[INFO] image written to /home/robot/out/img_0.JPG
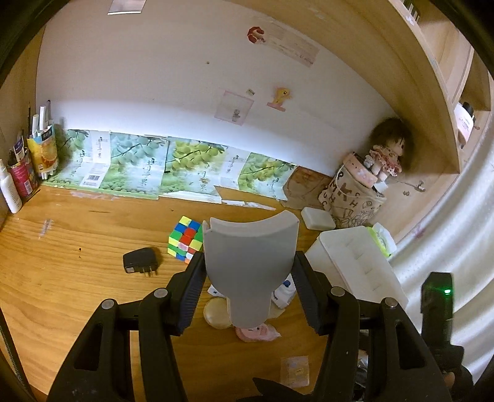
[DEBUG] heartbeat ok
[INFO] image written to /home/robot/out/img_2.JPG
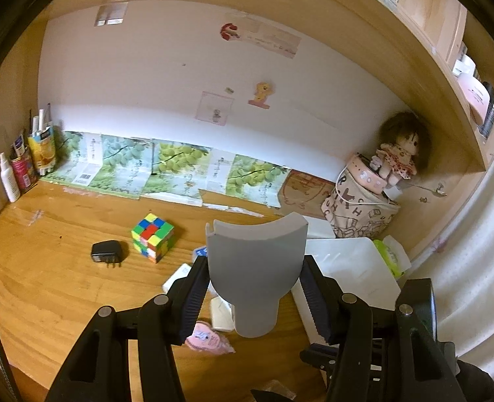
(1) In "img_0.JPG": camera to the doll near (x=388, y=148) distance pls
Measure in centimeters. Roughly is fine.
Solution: Roughly 47 cm.
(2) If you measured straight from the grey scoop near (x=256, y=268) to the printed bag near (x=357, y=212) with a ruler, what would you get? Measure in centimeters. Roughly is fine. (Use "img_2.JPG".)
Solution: Roughly 48 cm.
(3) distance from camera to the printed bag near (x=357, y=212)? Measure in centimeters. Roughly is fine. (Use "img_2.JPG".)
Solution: Roughly 48 cm.
